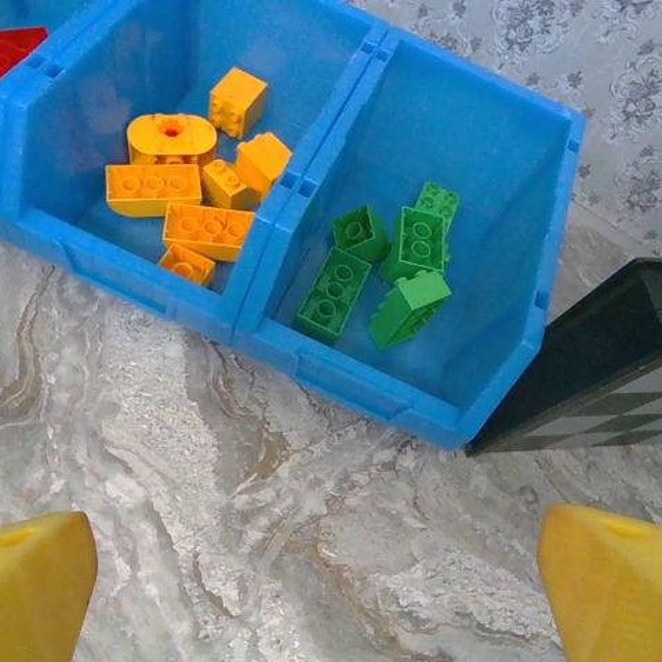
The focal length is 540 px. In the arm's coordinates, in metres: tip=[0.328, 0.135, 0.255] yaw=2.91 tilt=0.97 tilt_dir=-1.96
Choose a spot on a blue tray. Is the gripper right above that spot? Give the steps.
Blue tray: at (338, 370)
Spot straight below the gripper: (223, 603)
Error right in the image ≈ 0.055 m
Error up in the image ≈ 0.119 m
Image right, in the arm's axes = (cos(yaw), sin(yaw)) = (cos(2.91), sin(2.91)) = (-0.973, 0.230)
Image up, in the arm's axes = (-sin(yaw), cos(yaw)) = (-0.230, -0.973)
Move = error right × image right + error up × image up = 0.055 × (-0.973, 0.230) + 0.119 × (-0.230, -0.973) = (-0.081, -0.103) m
New position = tip + move = (0.328, 0.135) + (-0.081, -0.103) = (0.247, 0.032) m
Length of the move = √((-0.081)² + (-0.103)²) = 0.131 m
Lined up (within 0.02 m)? 0.131 ≥ 0.02, so no
